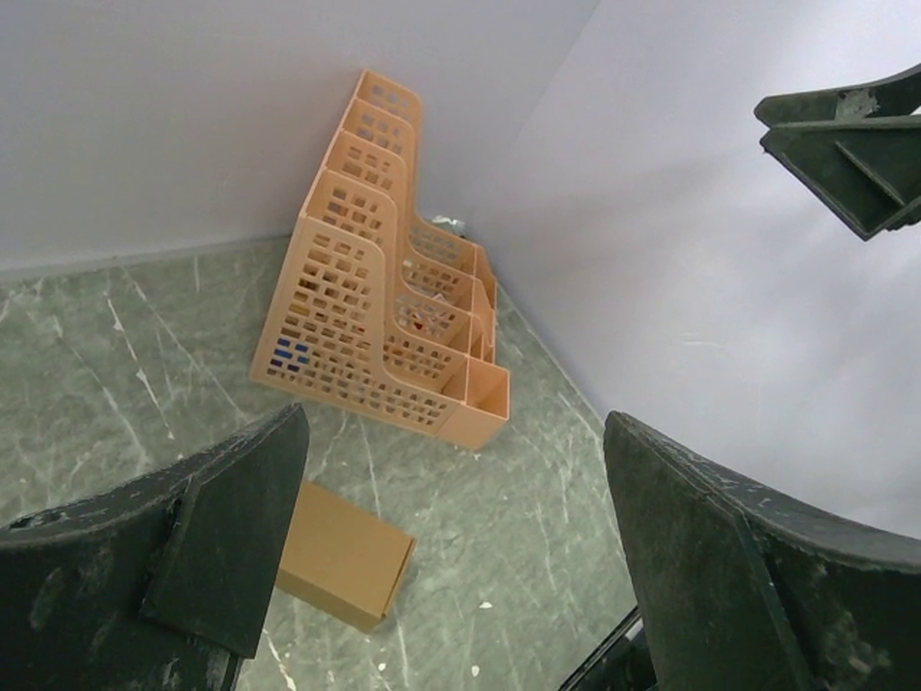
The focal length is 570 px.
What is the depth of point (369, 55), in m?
0.692
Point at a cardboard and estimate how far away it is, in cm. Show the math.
Location: (343, 557)
Endpoints: (315, 606), (364, 512)
Apparent span = √((364 − 315)² + (606 − 512)²) = 106 px
Physical span ≈ 10.3 cm
Depth = focal length × physical span / apparent span = 570 × 10.3 / 106 = 55.4 cm
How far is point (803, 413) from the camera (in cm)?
74.8
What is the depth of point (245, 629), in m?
0.119
